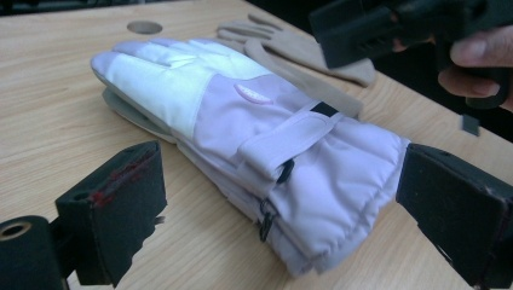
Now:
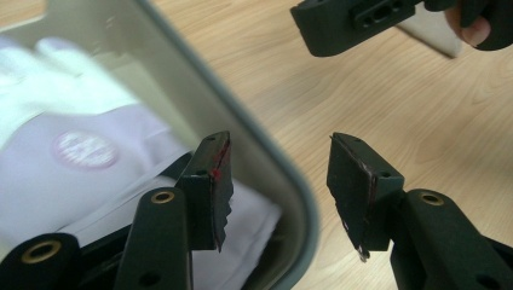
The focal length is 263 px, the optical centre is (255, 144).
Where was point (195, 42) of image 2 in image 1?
out of view
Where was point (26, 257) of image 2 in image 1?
on the gripper
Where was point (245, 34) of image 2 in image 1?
[64, 124]
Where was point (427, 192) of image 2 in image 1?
on the gripper
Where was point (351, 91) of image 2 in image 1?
[197, 197]
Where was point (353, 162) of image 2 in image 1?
on the gripper
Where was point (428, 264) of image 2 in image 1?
on the gripper
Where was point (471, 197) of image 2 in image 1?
out of view
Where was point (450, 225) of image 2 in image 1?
on the gripper
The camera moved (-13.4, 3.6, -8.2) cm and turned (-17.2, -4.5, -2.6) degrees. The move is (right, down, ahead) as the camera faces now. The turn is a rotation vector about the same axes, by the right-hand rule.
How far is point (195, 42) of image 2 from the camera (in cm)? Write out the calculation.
In image 1: out of view, so can't triangulate
Depth ≈ 28.8 cm
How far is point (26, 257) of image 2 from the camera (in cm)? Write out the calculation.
In image 1: it moves with the camera, so can't triangulate
Depth ≈ 5.0 cm
